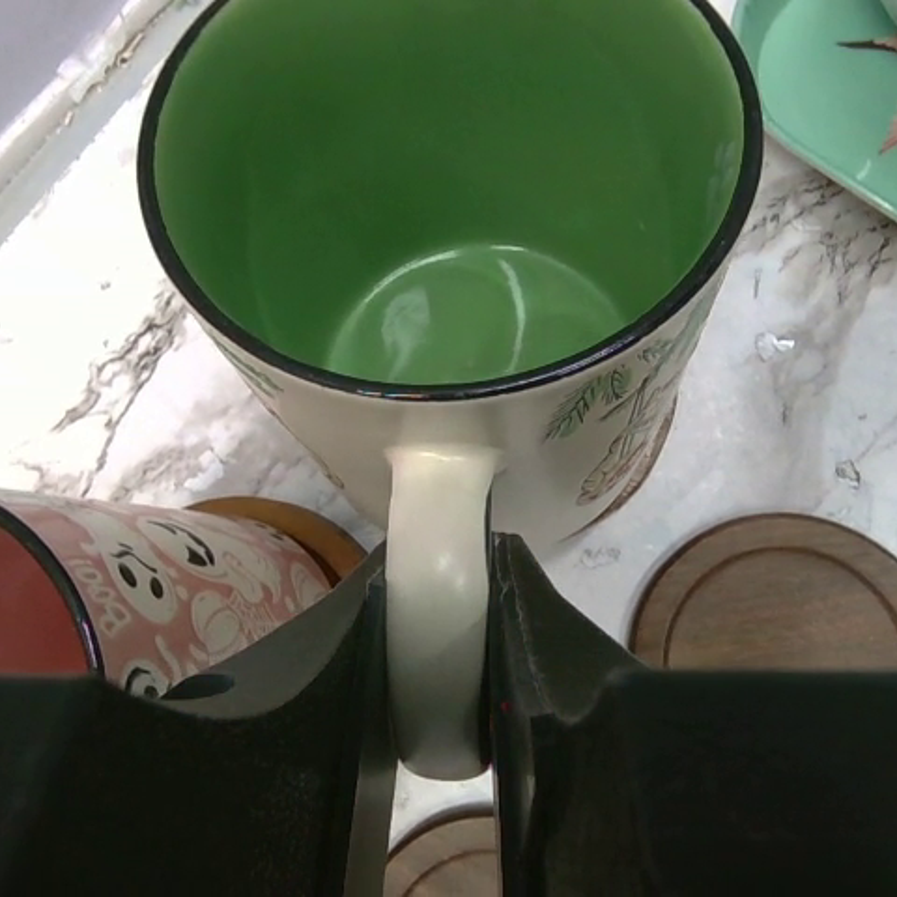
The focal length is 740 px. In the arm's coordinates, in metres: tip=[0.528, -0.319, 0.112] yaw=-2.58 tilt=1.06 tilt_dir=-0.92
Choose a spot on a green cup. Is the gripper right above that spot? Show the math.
Green cup: at (447, 219)
Going straight down, the gripper lands at: (449, 549)
Offset right in the picture: about -0.006 m
Offset up in the picture: about 0.085 m
Picture right, in the arm's axes = (cos(yaw), sin(yaw)) = (cos(-2.58), sin(-2.58)) = (-0.846, -0.533)
Picture up, in the arm's axes = (-sin(yaw), cos(yaw)) = (0.533, -0.846)
Move = offset right * picture right + offset up * picture up = -0.006 * (-0.846, -0.533) + 0.085 * (0.533, -0.846) = (0.050, -0.069) m
Target = tip + move = (0.528, -0.319) + (0.050, -0.069) = (0.578, -0.388) m
Distance to move = sqrt(0.050^2 + (-0.069)^2) = 0.085 m
Lined up (within 0.02 m)? 0.085 >= 0.02, so no
